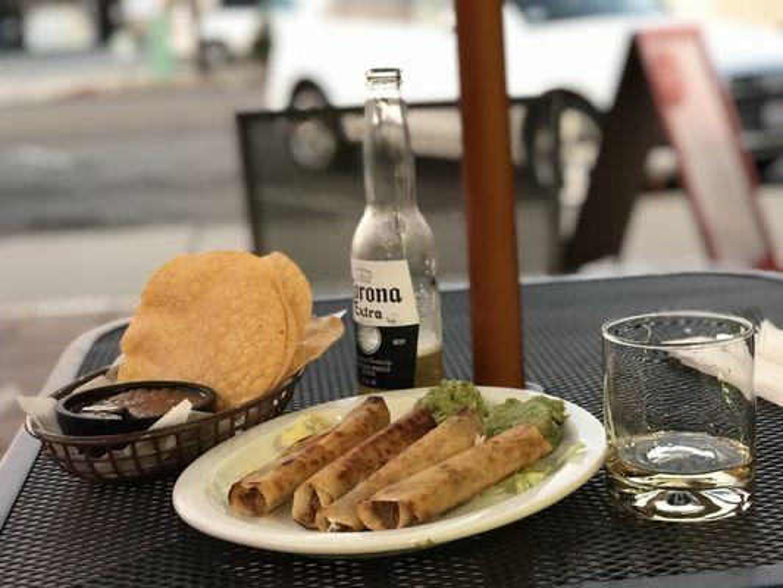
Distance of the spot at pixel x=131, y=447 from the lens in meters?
approximately 1.23 m

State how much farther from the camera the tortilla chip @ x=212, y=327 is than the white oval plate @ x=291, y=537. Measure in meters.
approximately 0.21 m

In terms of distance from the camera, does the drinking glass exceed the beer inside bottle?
no

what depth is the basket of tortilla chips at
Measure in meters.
approximately 1.32 m

